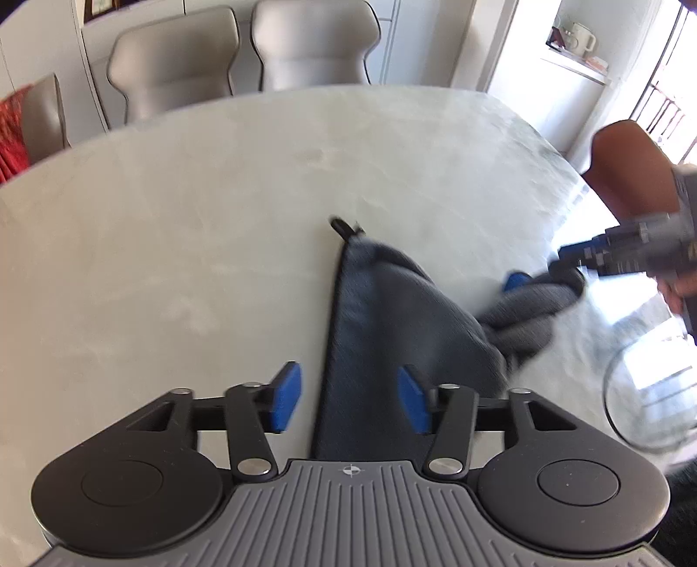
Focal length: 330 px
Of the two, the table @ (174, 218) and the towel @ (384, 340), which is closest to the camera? the towel
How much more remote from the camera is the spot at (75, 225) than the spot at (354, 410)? around 2.8 in
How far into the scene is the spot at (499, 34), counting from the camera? around 38.5 in
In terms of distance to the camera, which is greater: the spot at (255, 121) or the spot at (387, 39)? the spot at (387, 39)
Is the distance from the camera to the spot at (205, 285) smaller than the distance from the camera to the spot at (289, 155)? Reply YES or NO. YES
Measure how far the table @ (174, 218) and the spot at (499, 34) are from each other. around 58.5 in
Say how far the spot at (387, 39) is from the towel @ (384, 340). around 56.7 in
